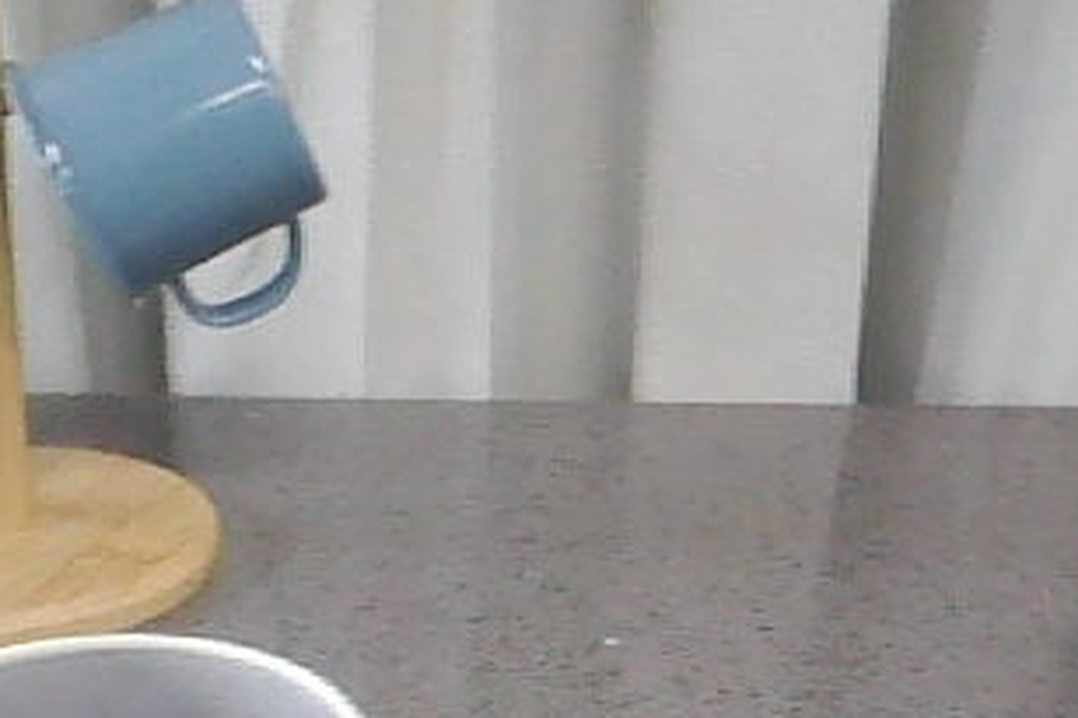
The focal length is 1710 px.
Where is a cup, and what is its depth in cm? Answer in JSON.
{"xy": [166, 138], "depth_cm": 47.1}
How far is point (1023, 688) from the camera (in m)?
0.504
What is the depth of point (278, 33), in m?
0.619
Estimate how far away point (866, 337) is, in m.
0.716
